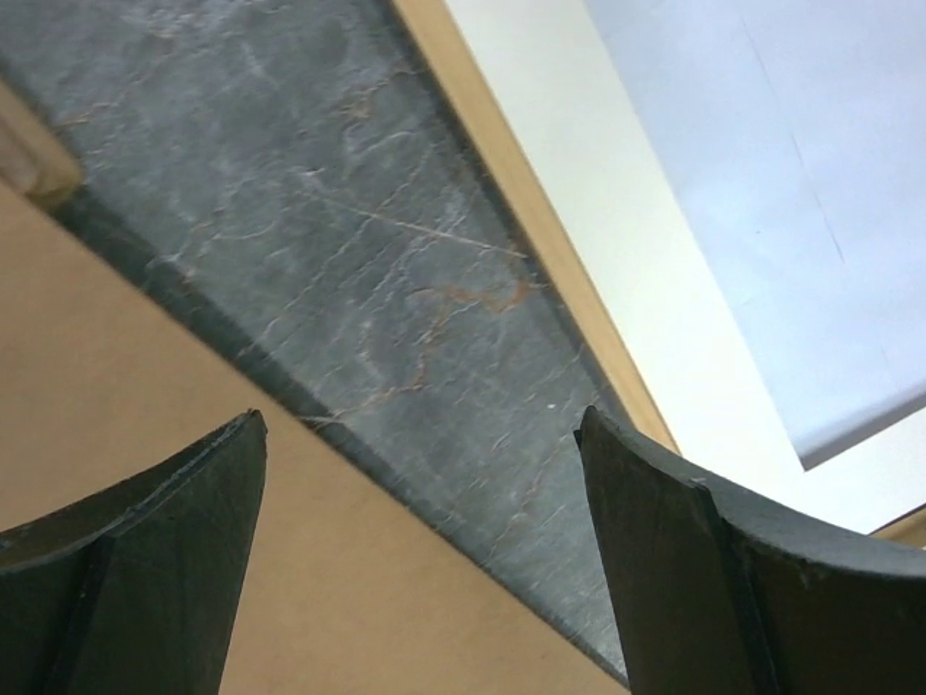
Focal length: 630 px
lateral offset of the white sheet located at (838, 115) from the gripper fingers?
139 millimeters right.

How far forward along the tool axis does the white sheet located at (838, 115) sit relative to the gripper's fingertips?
~112 millimeters.

